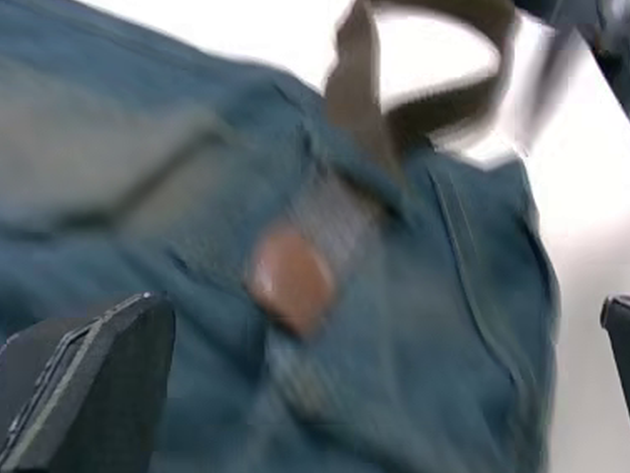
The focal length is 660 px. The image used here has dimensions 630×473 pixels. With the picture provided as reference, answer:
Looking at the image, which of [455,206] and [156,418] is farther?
[455,206]

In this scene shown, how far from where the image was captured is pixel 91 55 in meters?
0.403

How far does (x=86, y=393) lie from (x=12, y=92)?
1.089 feet

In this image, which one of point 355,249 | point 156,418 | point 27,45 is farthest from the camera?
point 27,45

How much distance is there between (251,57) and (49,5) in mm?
132

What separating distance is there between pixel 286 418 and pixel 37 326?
132mm

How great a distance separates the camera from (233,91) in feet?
1.206

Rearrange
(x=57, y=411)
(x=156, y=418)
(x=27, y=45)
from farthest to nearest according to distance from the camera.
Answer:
(x=27, y=45) > (x=156, y=418) > (x=57, y=411)

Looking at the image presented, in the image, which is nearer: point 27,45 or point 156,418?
point 156,418

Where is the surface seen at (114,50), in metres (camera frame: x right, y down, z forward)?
(-0.120, -0.111, 0.413)

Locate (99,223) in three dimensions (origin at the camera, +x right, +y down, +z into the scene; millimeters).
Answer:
(-84, -5, 265)

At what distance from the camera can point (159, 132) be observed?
12.73 inches

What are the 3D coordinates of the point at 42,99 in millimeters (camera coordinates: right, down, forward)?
(-141, -71, 356)

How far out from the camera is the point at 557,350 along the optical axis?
28.6 centimetres

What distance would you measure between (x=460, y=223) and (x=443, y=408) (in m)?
0.107

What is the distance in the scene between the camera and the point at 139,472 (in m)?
0.085

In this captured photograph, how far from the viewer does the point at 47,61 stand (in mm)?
394

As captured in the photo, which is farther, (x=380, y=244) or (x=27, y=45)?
(x=27, y=45)

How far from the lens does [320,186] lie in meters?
0.297

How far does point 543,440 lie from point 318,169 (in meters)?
0.152

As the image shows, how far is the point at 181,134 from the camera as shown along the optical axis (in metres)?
0.320

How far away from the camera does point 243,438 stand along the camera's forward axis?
0.194m

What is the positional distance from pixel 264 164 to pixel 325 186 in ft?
0.107
